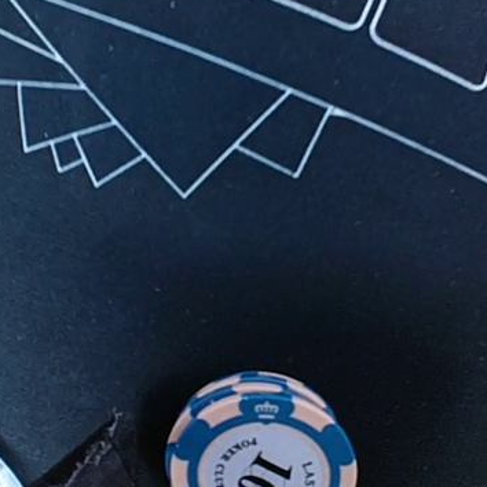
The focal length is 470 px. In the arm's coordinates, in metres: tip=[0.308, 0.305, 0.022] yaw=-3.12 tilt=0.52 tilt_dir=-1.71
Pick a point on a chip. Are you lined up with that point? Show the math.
Chip: at (263, 461)
Going straight down, the gripper lands at: (315, 447)
Offset right in the picture ≈ -0.011 m
Offset up in the picture ≈ -0.001 m
Picture right, in the arm's axes = (cos(yaw), sin(yaw)) = (cos(-3.12), sin(-3.12)) = (-1.000, -0.022)
Picture up, in the arm's axes = (-sin(yaw), cos(yaw)) = (0.022, -1.000)
Move = offset right × picture right + offset up × picture up = -0.011 × (-1.000, -0.022) + (-0.001) × (0.022, -1.000) = (0.011, 0.001) m
Target = tip + move = (0.308, 0.305) + (0.011, 0.001) = (0.319, 0.306) m
Length of the move = √(0.011² + 0.001²) = 0.011 m
Lined up (within 0.02 m)? 0.011 < 0.02, so yes
